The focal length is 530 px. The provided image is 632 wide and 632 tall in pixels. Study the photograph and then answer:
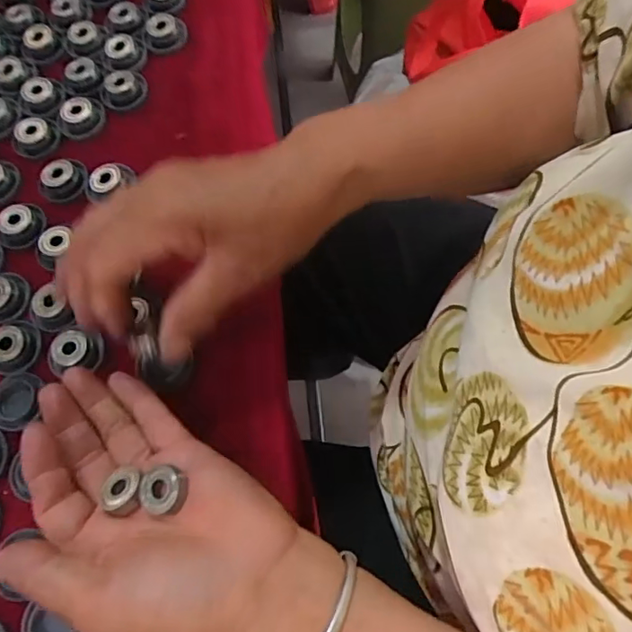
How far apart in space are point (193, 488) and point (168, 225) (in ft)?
0.392

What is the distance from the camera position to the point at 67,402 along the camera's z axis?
27.2cm

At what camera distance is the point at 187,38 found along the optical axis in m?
0.407

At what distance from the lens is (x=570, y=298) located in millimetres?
223

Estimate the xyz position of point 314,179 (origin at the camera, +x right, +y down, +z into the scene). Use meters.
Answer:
(-0.001, -0.063, 0.245)

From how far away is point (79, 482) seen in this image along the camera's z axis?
0.261 m

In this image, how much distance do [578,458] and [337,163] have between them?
15.9 centimetres

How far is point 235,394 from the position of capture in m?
0.313

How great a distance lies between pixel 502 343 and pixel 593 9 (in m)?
0.186

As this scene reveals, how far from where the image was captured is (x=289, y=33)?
1416mm

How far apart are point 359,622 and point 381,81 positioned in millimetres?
740

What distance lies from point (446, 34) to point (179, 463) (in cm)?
63.2

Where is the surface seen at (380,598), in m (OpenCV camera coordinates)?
(0.028, 0.124, 0.233)

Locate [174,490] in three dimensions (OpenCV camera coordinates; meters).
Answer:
(-0.064, 0.079, 0.243)

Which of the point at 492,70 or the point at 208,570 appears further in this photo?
the point at 492,70

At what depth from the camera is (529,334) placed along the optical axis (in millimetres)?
237

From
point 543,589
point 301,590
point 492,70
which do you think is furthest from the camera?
point 492,70

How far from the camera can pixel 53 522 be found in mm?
242

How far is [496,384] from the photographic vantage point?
237mm

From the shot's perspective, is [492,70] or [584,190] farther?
[492,70]

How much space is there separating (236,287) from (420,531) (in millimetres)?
172

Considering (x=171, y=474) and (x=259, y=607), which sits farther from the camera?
(x=171, y=474)

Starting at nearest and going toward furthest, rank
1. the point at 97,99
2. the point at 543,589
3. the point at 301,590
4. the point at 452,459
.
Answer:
the point at 543,589 → the point at 301,590 → the point at 452,459 → the point at 97,99
